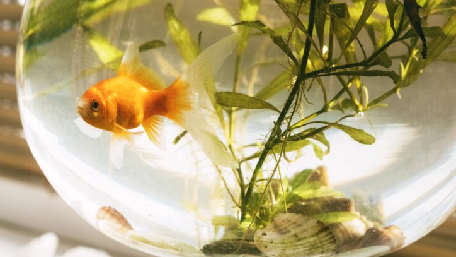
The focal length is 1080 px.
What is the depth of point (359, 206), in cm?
56.0
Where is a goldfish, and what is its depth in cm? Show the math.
Pixel: (157, 102)
Edges: (78, 112), (206, 95)
Size in pixels = sqrt((206 - 78)^2 + (112 - 95)^2) = 129 px
Actual size ≈ 6.7 cm
Depth = focal length * actual size / size in pixels = 1080 * 6.7 / 129 = 56.1 cm
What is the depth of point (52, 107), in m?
0.605
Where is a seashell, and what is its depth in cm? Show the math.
Pixel: (295, 239)
Edges: (254, 237), (337, 241)
Size in pixels = sqrt((337 - 254)^2 + (241 - 237)^2) = 83 px
Actual size ≈ 4.3 cm
Depth = focal length * actual size / size in pixels = 1080 * 4.3 / 83 = 56.0 cm
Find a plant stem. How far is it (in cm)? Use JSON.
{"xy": [287, 104], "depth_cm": 54.7}
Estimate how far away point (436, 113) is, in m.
0.563
